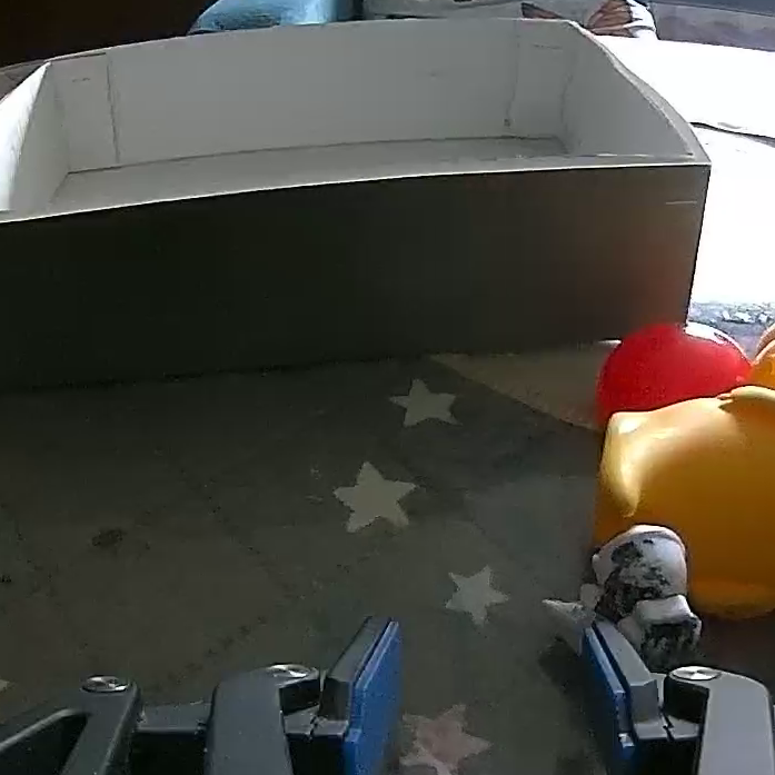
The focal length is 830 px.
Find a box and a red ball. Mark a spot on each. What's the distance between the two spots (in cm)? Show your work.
Box: pixel (310, 279), depth: about 25.3 cm
Red ball: pixel (654, 368), depth: about 24.6 cm
Difference in the image plane: about 11.0 cm
Depth difference = 25.3 - 24.6 = 0.7 cm
Straight-line distance = sqrt(difference in the image plane^2 + depth difference^2) = sqrt(11.0^2 + 0.7^2) = 11.0 cm
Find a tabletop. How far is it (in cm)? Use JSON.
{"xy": [43, 502], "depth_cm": 22.7}
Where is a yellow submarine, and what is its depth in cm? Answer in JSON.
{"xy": [766, 502], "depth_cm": 18.6}
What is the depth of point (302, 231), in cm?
23.9
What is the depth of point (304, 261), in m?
0.248
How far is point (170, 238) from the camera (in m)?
0.231
